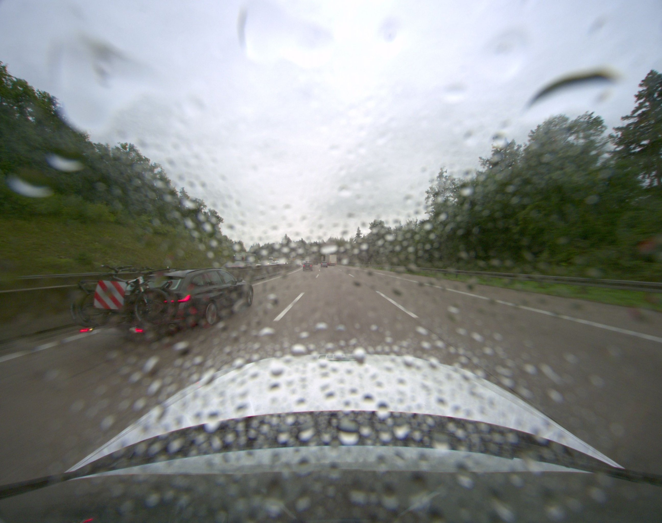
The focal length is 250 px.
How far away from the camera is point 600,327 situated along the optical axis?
17.5 ft

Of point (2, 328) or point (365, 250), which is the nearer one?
point (2, 328)

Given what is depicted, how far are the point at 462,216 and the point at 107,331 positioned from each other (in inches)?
973

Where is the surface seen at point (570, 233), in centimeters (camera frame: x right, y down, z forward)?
(1434, -161, 1510)

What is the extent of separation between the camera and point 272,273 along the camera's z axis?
27.9m

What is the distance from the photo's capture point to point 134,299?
3793 mm

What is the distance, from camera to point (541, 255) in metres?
16.5

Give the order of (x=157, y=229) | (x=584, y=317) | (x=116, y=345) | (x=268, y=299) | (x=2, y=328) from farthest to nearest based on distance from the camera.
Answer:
(x=157, y=229) → (x=268, y=299) → (x=584, y=317) → (x=116, y=345) → (x=2, y=328)

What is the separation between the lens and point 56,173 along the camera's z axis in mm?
3072

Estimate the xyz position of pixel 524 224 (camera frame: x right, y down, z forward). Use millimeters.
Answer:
(13310, -2499, 17430)

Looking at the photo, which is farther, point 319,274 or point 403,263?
point 403,263

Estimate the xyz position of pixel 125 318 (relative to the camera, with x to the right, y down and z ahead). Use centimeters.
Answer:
(-305, 84, 360)

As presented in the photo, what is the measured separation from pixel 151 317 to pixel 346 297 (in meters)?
7.49

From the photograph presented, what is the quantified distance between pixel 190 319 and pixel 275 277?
19471 mm

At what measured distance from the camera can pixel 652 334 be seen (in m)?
4.87

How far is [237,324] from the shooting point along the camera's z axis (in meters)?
6.15

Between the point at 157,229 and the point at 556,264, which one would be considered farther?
the point at 157,229

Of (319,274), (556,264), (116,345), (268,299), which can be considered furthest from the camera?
(319,274)

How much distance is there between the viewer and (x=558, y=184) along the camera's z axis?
1515 centimetres

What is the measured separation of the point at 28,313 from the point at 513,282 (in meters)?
17.3

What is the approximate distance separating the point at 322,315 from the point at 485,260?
76.7ft

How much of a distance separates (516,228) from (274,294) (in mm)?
17798

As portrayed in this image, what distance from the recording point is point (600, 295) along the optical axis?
29.6 feet
